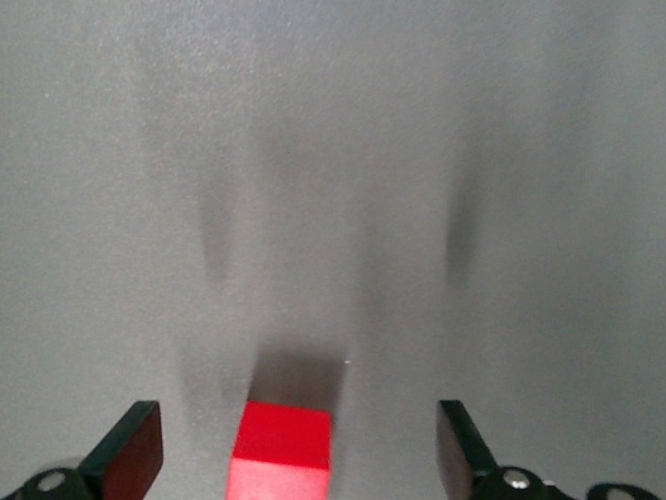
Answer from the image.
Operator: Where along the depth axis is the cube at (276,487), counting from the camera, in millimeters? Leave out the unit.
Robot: 165
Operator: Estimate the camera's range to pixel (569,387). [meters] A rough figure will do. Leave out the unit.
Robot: 0.19
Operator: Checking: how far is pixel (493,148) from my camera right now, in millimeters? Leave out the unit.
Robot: 169
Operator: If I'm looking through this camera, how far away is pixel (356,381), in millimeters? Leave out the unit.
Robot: 191
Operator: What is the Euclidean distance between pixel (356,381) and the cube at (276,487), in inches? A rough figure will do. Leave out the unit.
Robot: 2
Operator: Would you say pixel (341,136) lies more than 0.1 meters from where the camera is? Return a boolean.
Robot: True
